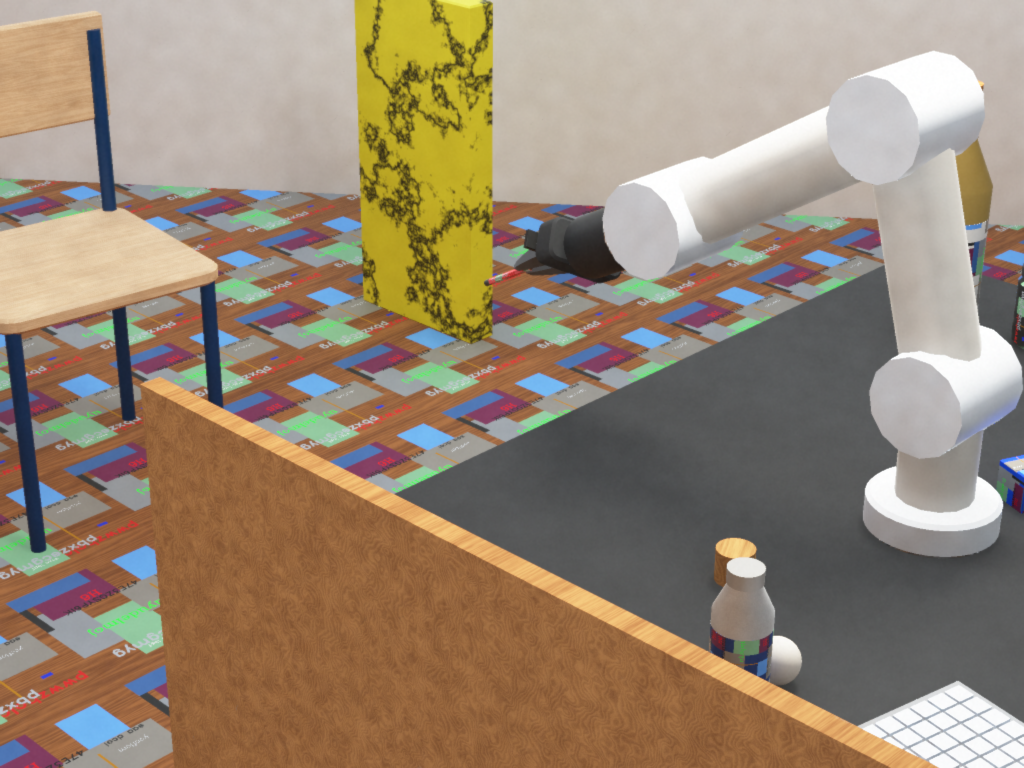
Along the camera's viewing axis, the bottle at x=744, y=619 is 1.42 m out.
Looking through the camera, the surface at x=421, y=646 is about 1.37 m away.
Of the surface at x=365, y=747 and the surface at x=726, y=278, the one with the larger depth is the surface at x=726, y=278.
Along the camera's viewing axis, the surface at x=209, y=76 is 4.99 m out.
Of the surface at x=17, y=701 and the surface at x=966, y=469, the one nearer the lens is the surface at x=966, y=469.
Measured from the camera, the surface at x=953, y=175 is 1.61 m away.
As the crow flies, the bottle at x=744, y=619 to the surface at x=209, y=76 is 3.84 m.
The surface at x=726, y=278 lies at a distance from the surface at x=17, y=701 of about 2.22 m.
